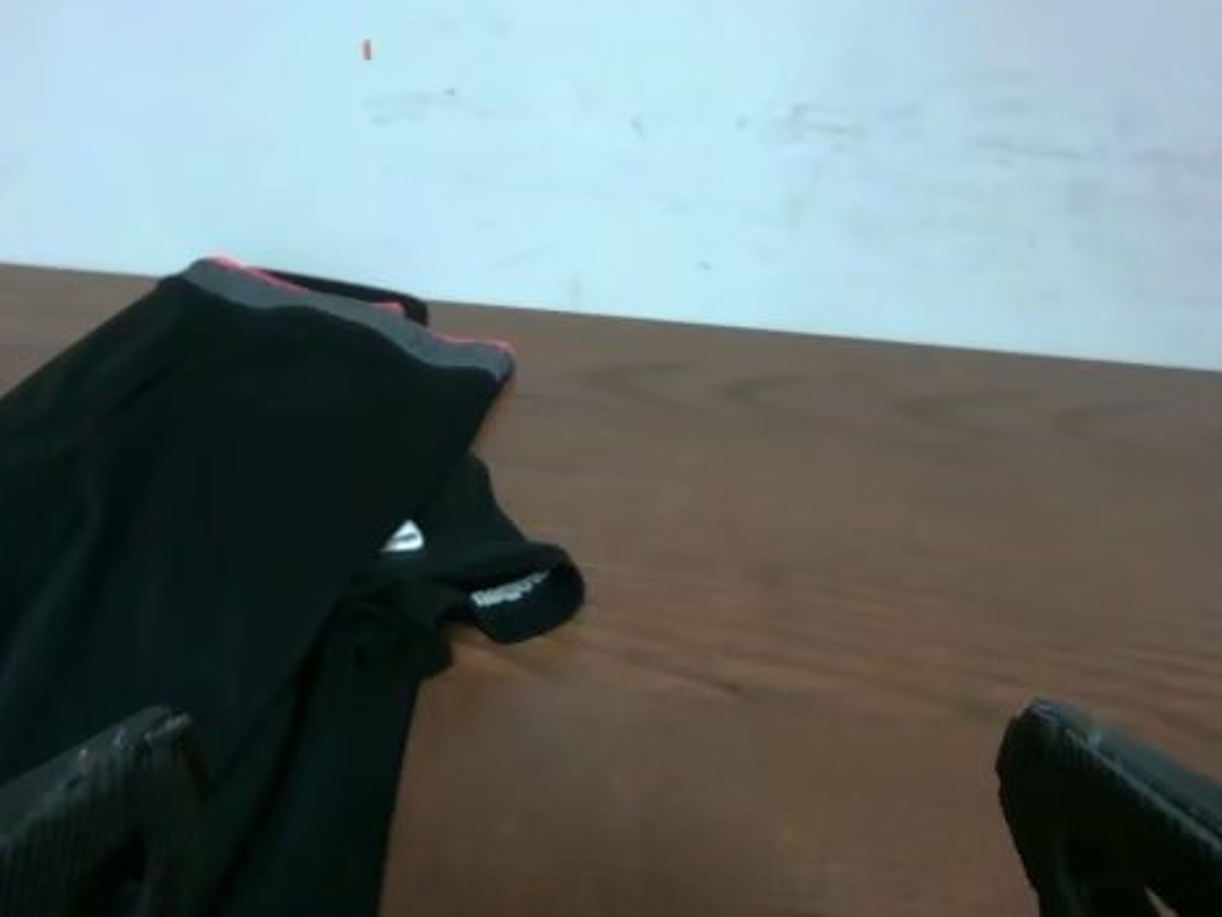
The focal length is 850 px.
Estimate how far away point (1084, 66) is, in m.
0.515
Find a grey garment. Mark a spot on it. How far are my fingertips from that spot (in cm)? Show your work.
Where the fingertips would meet: pixel (599, 747), depth ≈ 9.5 cm
Grey garment: pixel (220, 278), depth ≈ 53.2 cm
Forward = object depth - fingertip depth = 53.2 - 9.5 = 43.7 cm
Right of the fingertips ≈ -24.3 cm
Down from the fingertips ≈ -14.0 cm
Distance = √(forward² + right² + down²) = √(43.7² + (-24.3)² + (-14.0)²) = 51.9 cm
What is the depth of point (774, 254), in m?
0.591
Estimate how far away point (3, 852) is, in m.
0.066
